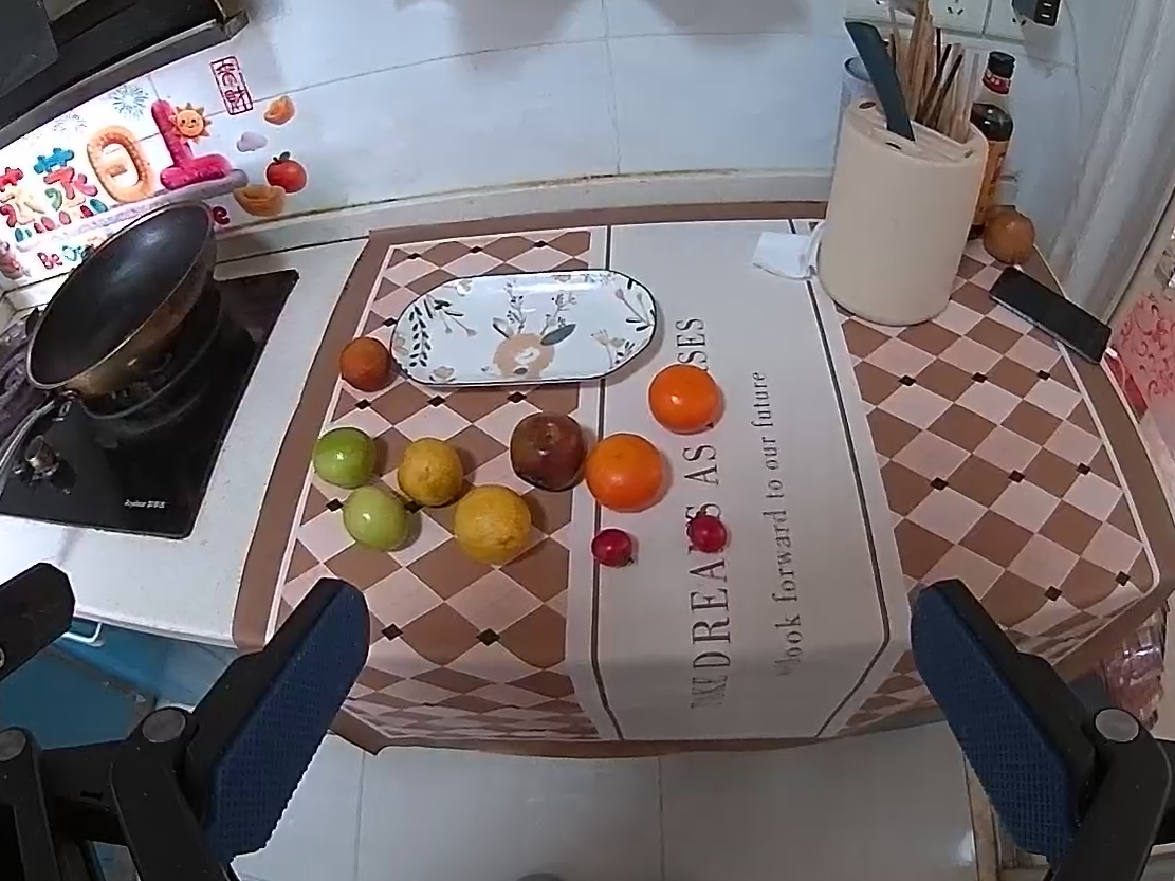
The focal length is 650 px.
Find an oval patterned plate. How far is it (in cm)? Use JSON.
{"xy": [524, 327], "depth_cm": 67.7}
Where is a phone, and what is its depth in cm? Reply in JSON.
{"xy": [1049, 314], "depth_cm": 64.7}
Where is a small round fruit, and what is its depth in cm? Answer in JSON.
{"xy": [1007, 232], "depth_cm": 68.9}
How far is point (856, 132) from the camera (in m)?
0.543
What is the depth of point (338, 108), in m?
0.686
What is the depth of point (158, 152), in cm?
68.8
